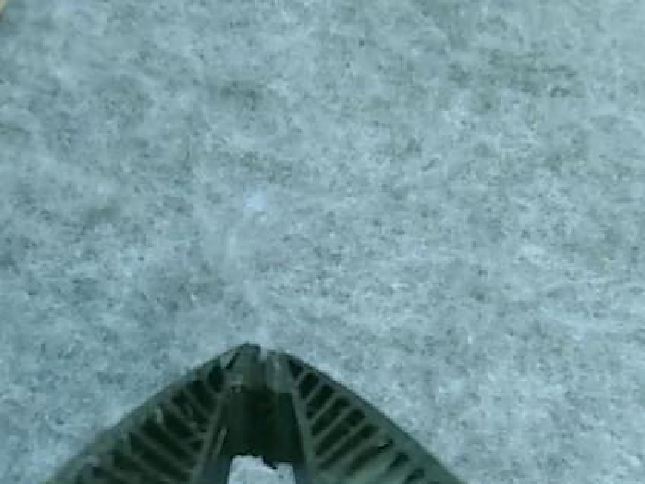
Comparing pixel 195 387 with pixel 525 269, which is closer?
pixel 195 387

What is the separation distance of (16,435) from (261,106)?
0.294 ft

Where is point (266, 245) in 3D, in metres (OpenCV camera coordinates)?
(-0.013, 0.001, 0.157)

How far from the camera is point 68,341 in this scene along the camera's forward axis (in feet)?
0.475

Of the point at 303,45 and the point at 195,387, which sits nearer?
the point at 195,387

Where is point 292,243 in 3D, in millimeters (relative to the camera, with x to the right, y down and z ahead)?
(-7, 0, 158)

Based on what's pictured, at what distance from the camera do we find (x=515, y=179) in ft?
0.567

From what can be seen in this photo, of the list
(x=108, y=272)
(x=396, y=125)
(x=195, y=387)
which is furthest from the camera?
(x=396, y=125)

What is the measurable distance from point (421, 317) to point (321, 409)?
0.058 metres

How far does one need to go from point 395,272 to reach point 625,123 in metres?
0.076

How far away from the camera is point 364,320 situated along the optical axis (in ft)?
0.514

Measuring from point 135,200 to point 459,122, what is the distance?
8.2cm

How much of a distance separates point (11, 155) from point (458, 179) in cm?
10.4

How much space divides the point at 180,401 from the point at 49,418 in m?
0.045

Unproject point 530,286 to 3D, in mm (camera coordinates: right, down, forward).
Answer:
(49, 11, 166)

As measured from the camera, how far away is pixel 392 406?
0.153 metres

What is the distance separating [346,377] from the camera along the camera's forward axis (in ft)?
0.500

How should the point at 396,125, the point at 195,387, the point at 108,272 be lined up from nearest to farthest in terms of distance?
1. the point at 195,387
2. the point at 108,272
3. the point at 396,125

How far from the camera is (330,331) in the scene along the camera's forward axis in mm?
154

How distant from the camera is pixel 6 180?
0.152 metres

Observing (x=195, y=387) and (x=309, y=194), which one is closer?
(x=195, y=387)

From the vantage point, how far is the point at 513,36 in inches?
7.23

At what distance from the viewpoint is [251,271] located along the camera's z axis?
0.155m
